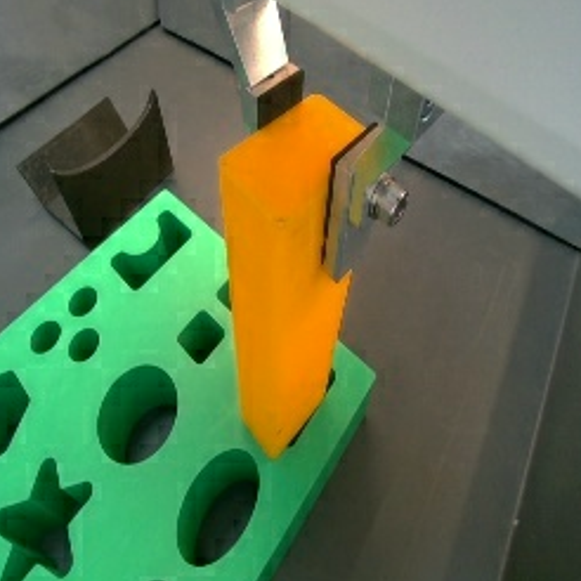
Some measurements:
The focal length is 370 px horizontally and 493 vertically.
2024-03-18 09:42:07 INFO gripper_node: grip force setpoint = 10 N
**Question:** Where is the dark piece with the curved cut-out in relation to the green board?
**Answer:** It is next to the green board, just beyond its far corner.

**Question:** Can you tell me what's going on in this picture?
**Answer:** A robot gripper is holding an orange block over a green board with holes of various shapes, with a dark curved piece lying nearby.

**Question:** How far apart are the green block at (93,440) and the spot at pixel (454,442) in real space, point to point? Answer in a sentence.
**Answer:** The distance is about 255 mm.

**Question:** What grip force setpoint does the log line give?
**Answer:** 10 N

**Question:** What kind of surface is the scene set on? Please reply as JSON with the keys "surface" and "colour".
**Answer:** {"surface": "flat, smooth surface", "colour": "grey"}

